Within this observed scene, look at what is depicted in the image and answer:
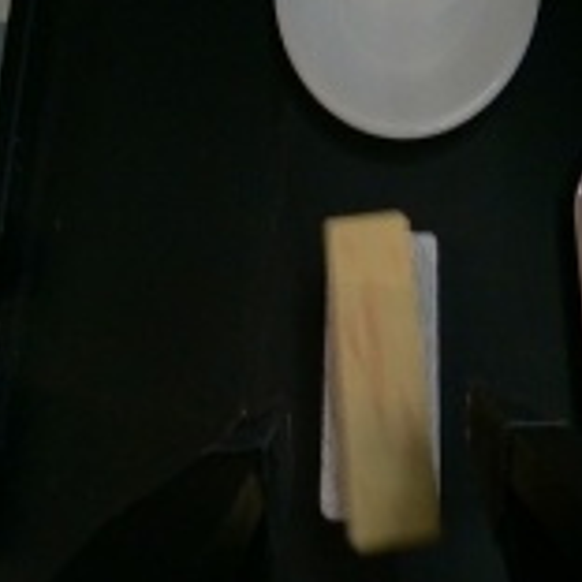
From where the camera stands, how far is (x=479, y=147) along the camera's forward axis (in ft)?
0.82

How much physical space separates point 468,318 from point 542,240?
0.133 ft

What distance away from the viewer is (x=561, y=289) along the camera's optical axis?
9.15 inches

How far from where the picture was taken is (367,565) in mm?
230

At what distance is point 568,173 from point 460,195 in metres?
0.05

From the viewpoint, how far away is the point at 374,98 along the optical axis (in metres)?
0.26

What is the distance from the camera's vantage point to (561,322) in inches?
9.04

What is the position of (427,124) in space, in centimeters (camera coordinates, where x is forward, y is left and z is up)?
(24.9, -5.8, 5.3)

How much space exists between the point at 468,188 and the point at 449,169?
10 millimetres

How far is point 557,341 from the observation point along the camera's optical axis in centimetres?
22.9

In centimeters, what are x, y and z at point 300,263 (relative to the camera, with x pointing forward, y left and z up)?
(25.7, -0.5, 0.9)

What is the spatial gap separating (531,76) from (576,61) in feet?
0.07

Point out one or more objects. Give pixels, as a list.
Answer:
- egg sushi (378, 378)

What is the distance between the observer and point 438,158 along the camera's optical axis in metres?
0.25

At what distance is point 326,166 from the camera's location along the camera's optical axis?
263 mm
